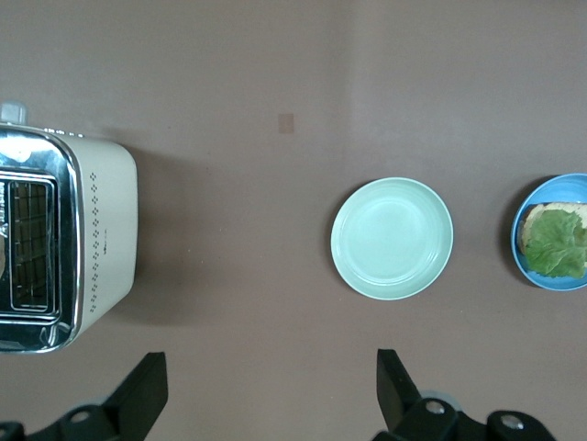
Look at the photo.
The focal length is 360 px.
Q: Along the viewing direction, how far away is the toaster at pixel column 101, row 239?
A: 0.422 m
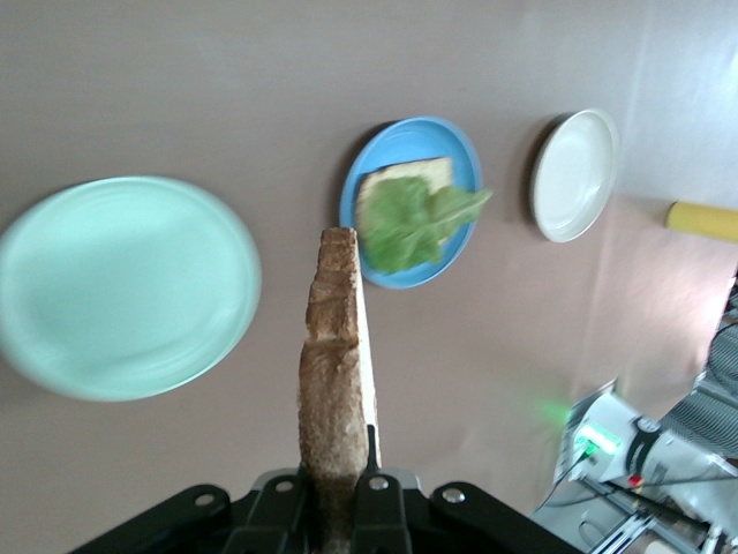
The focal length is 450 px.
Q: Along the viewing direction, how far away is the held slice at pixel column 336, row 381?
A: 0.129 m
